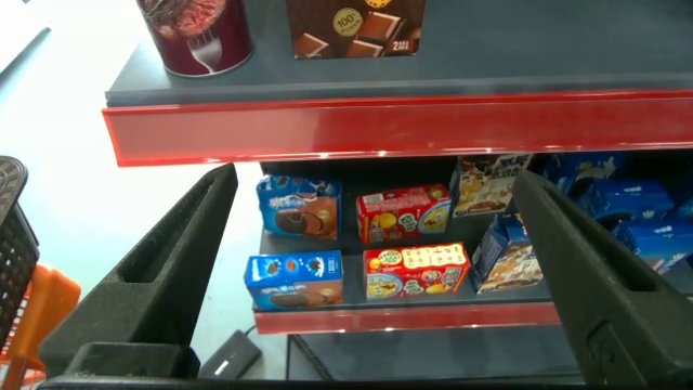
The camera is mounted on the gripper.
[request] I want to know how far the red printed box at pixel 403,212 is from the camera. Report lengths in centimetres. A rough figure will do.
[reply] 58 centimetres
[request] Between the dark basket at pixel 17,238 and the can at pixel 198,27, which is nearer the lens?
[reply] the can
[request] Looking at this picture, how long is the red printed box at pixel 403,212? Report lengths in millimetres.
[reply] 152 millimetres
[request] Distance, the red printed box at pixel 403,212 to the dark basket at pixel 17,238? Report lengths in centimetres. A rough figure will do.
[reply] 46 centimetres
